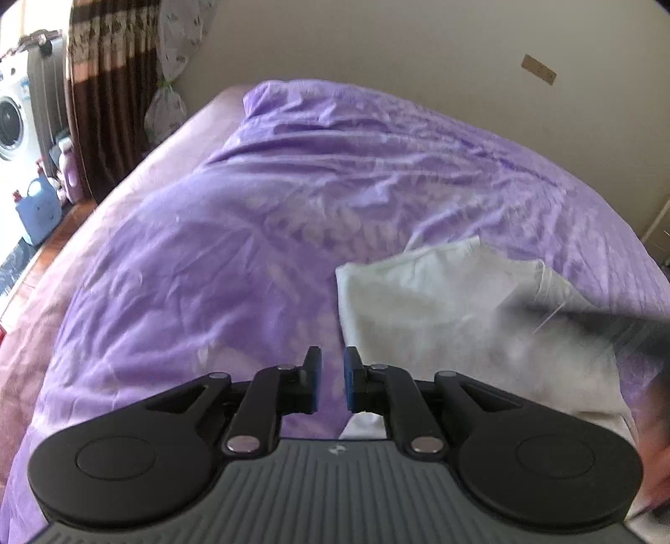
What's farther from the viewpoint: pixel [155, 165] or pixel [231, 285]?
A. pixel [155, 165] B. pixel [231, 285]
A.

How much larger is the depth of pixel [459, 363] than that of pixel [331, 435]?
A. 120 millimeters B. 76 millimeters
B.

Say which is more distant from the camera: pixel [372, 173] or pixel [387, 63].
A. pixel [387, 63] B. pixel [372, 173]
A.

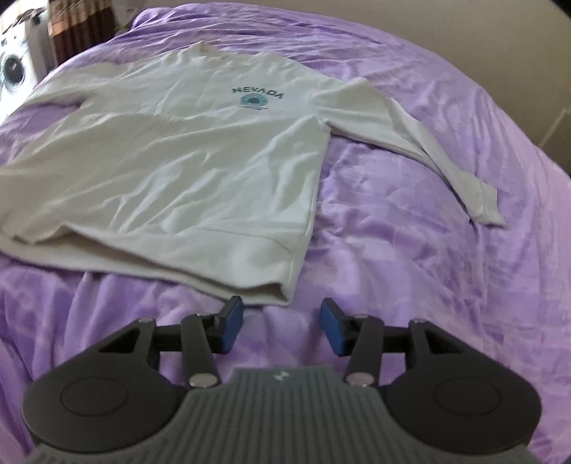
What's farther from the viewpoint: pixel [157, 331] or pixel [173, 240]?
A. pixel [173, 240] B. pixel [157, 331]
A.

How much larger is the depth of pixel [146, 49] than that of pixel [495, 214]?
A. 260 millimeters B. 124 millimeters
B.

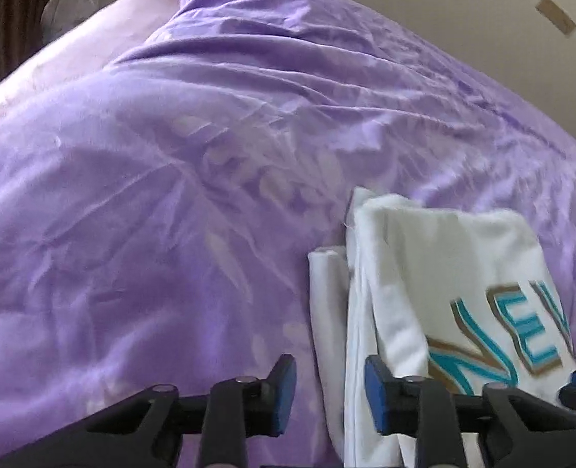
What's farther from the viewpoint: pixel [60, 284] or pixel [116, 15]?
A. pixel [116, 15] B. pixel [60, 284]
A.

